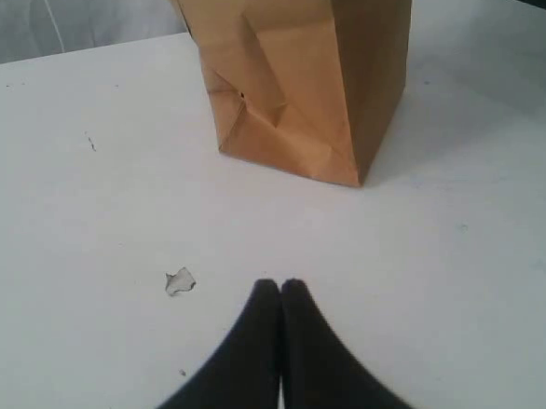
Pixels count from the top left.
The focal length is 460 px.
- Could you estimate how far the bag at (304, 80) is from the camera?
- 14.1 inches, roughly.
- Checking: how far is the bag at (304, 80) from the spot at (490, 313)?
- I'd say 8.3 inches.
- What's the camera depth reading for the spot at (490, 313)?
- Its depth is about 11.7 inches.
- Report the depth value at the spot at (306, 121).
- Looks like 15.5 inches.
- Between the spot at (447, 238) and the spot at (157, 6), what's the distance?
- ~23.1 inches
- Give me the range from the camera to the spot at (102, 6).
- The spot at (102, 6) sits about 26.9 inches away.
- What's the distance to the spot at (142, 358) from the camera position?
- 10.9 inches, roughly.
